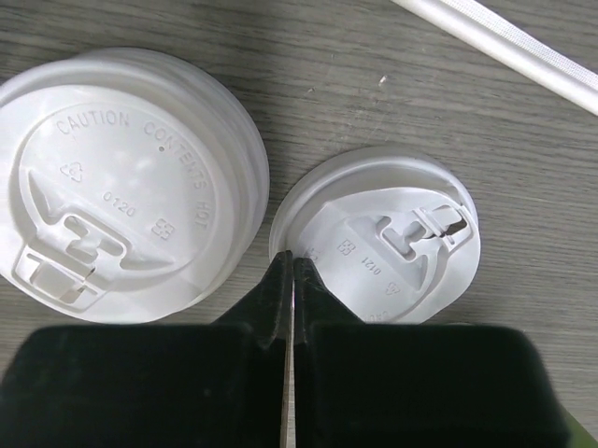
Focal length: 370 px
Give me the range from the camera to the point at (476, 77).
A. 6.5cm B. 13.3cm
B
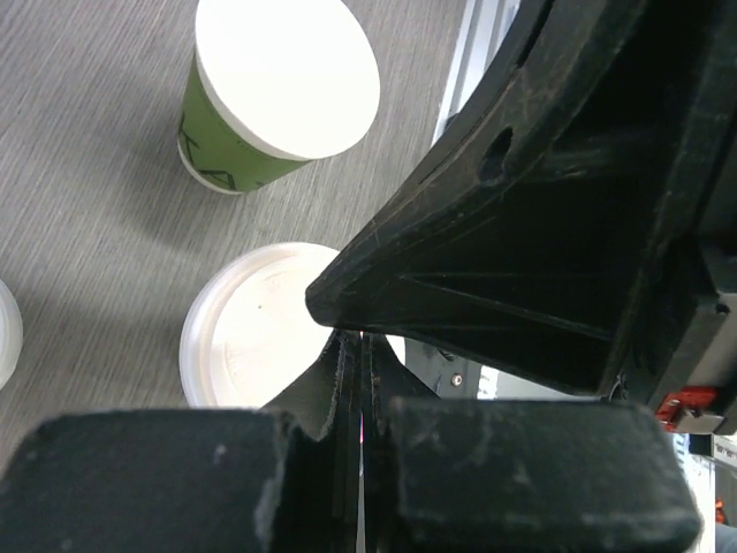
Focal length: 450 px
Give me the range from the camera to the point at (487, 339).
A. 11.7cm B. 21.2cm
A
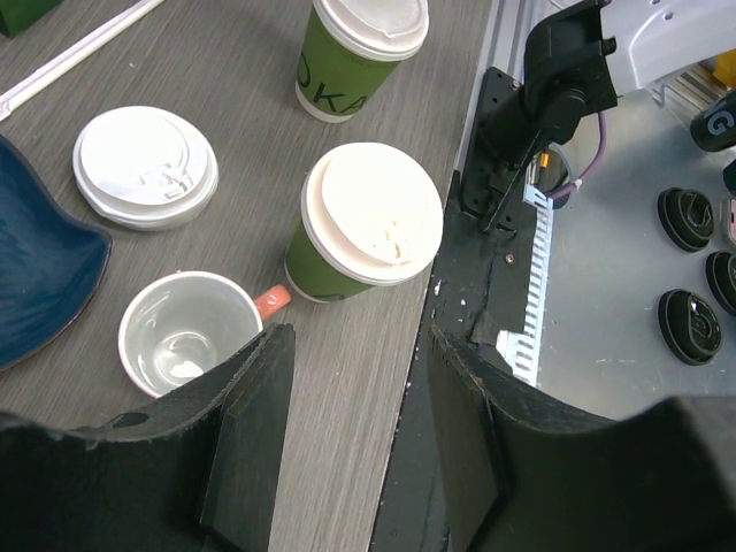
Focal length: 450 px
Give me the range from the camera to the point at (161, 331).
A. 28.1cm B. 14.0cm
A
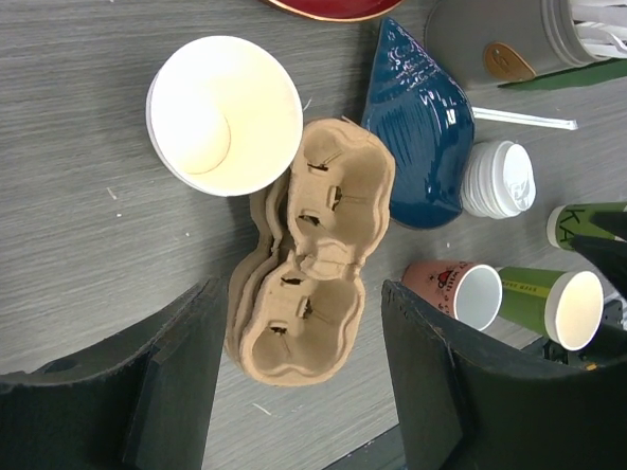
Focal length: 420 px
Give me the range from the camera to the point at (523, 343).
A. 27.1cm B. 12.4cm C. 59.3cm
C
